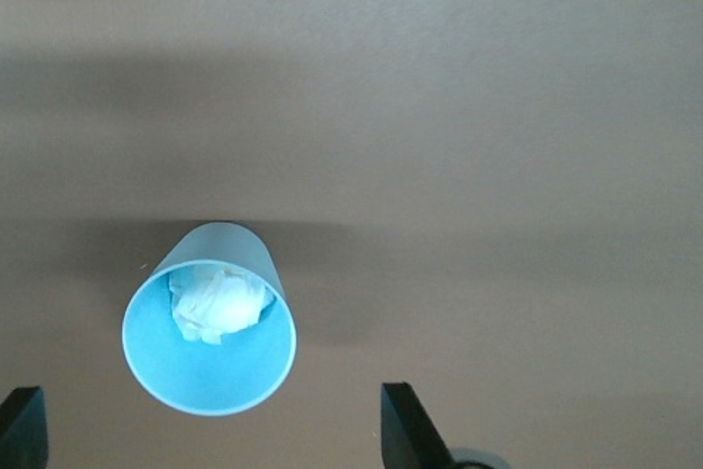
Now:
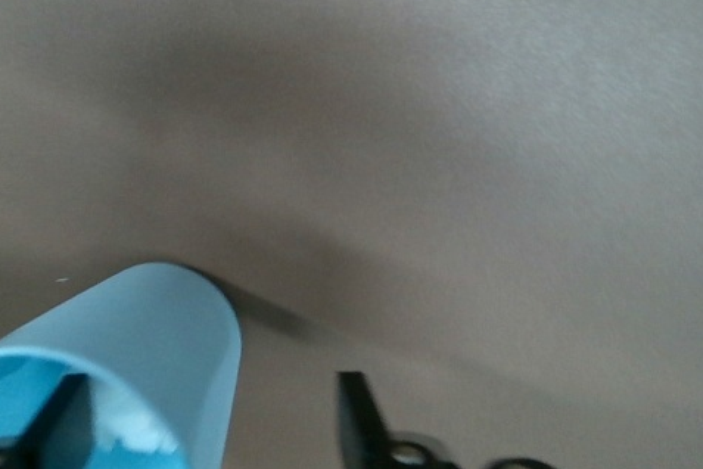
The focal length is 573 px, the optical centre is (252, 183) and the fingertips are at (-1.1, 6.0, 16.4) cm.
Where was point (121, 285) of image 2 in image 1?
[192, 236]
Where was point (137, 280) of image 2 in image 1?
[199, 232]
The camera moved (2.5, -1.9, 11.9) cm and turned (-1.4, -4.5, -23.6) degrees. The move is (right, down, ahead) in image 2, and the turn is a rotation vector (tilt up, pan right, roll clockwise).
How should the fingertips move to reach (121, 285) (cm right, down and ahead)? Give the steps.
Match in image 1: (192, 236)
Lens distortion: small
Without the rotation = (192, 236) rotated by (1.4, 4.5, 23.6) degrees = (223, 203)
Shift in x = 223 - 121 = 102 px
Pixels from centre = 223 - 252 = -29 px
Depth = (focal length × move right - pixels from centre × move ahead) / shift = (573 × 2.5 - (-29) × 11.9) / 102 = (1432.5 - (-345.1)) / 102 = 1777.6 / 102 = 17.4 cm
Right of the camera = (x - centre x) × depth / focal length = (121 - 252) × 17.4 / 573 = -4.0 cm
Down from the camera = (y - centre y) × depth / focal length = (285 - 183) × 17.4 / 573 = 3.1 cm
Offset = (right, down, depth) - fingertips = (-4.0, 3.1, 17.4) - (-1.1, 6.0, 16.4) = (-2.9, -2.9, 1.0) cm
If I closed now, would that point be between the fingertips? no
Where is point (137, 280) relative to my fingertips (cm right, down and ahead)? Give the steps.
Match in image 1: (199, 232)
Lens distortion: small
Without the rotation = (199, 232) rotated by (1.4, 4.5, 23.6) degrees = (231, 202)
Shift in x = 231 - 137 = 94 px
Pixels from centre = 231 - 252 = -21 px
Depth = (focal length × move right - pixels from centre × move ahead) / shift = (573 × 2.5 - (-21) × 11.9) / 94 = (1432.5 - (-249.9)) / 94 = 1682.4 / 94 = 17.9 cm
Right of the camera = (x - centre x) × depth / focal length = (137 - 252) × 17.9 / 573 = -3.6 cm
Down from the camera = (y - centre y) × depth / focal length = (280 - 183) × 17.9 / 573 = 3.0 cm
Offset = (right, down, depth) - fingertips = (-3.6, 3.0, 17.9) - (-1.1, 6.0, 16.4) = (-2.5, -3.0, 1.5) cm
If I closed now, would that point be between the fingertips? no
